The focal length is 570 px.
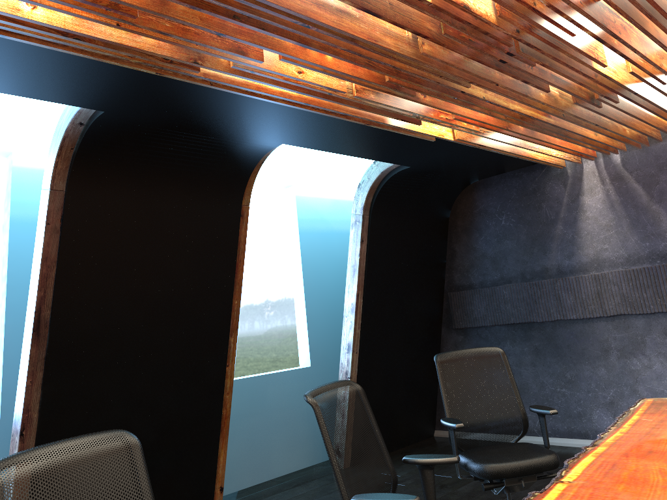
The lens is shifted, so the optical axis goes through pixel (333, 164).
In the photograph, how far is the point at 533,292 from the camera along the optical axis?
6545 mm

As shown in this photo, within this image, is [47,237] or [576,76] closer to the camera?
[576,76]

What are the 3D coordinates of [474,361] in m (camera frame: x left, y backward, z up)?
(-1.05, -4.25, -1.47)

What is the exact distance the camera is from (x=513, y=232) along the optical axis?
6.83 meters

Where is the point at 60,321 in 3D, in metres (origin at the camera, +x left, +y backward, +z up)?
(1.97, -4.11, -1.13)

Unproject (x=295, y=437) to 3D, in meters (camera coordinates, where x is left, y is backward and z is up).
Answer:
(0.43, -6.39, -3.05)

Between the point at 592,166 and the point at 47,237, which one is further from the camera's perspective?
the point at 592,166

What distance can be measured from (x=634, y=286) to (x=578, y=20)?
3.83m

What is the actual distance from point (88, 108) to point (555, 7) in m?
2.88

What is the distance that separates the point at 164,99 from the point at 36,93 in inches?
29.3

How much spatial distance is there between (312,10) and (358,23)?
33 centimetres

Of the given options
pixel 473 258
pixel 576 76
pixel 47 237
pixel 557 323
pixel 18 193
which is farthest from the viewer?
pixel 473 258

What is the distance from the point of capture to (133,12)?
2.51 meters

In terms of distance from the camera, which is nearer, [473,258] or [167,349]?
[167,349]

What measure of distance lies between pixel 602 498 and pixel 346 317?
442 centimetres

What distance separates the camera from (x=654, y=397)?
219 inches

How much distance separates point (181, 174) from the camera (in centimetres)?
472

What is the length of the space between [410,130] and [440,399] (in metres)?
4.34

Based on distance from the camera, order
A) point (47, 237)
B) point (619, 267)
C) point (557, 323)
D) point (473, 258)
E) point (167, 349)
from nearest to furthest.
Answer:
point (47, 237) → point (167, 349) → point (619, 267) → point (557, 323) → point (473, 258)

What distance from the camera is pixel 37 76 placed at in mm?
3235

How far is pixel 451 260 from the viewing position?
7.40m

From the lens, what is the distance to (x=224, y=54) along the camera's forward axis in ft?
9.83

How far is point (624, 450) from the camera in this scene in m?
2.63
